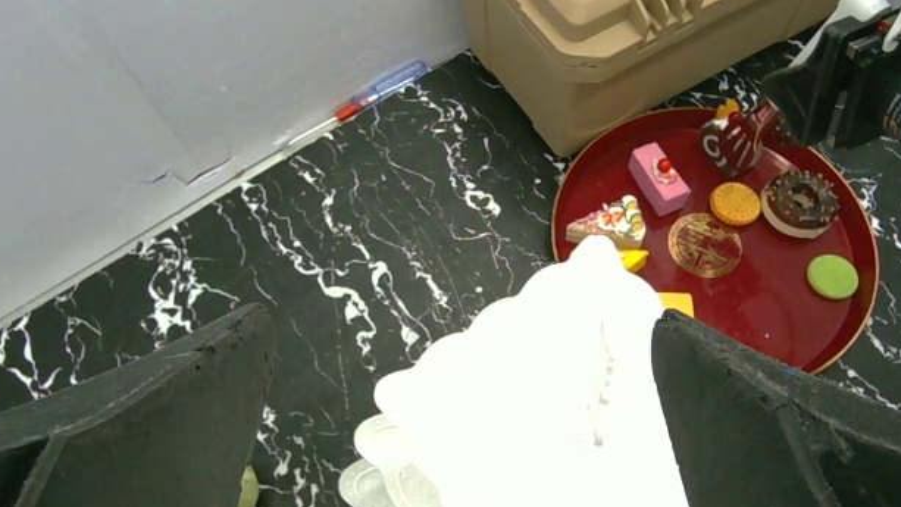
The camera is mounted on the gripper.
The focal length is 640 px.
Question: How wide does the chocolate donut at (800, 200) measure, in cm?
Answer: roughly 6.7 cm

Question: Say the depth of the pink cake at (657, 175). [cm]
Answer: 62.0 cm from the camera.

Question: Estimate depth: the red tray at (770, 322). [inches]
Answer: Roughly 22.9 in from the viewpoint.

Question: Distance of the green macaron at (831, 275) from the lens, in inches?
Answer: I'd estimate 23.4 in.

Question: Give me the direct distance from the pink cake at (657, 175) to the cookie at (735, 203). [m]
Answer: About 0.085 m, straight-line.

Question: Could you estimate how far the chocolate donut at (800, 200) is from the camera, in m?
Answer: Close to 0.612 m.

